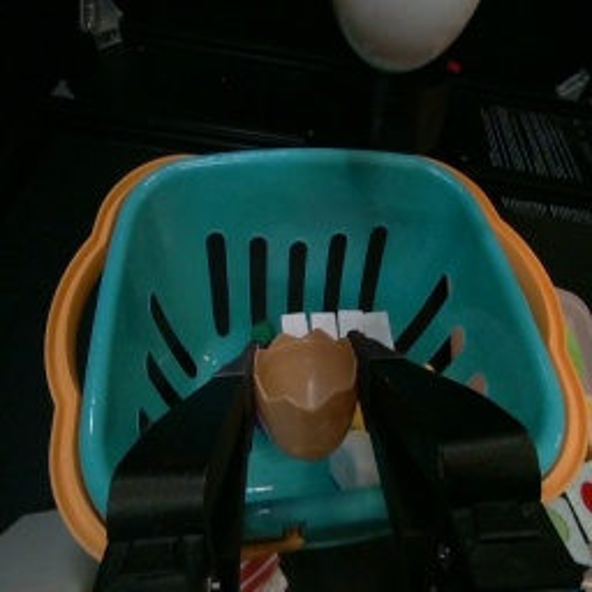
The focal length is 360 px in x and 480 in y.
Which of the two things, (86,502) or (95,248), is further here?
(95,248)

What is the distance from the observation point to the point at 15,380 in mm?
308

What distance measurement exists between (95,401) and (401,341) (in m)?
0.238

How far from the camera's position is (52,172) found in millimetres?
433

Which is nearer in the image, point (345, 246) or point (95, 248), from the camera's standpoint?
point (95, 248)

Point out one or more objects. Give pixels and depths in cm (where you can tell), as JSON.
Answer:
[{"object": "teal basket", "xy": [165, 304], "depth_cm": 27.2}, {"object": "brown half shell", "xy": [306, 391]}]

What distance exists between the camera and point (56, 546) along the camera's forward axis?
0.208 metres

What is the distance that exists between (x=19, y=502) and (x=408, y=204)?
0.338 m

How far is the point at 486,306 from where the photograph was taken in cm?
23.3

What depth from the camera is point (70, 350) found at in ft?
0.625

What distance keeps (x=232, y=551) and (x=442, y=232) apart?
233mm

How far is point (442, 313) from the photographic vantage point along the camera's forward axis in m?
0.273

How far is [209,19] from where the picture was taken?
0.577 metres

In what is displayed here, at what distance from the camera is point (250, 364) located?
126 mm

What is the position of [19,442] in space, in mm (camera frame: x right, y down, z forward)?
(-217, 87, 285)

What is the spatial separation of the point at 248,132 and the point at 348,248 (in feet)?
0.794

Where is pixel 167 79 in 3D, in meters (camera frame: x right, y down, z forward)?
(-0.180, -0.242, 0.527)

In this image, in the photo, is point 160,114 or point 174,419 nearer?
point 174,419
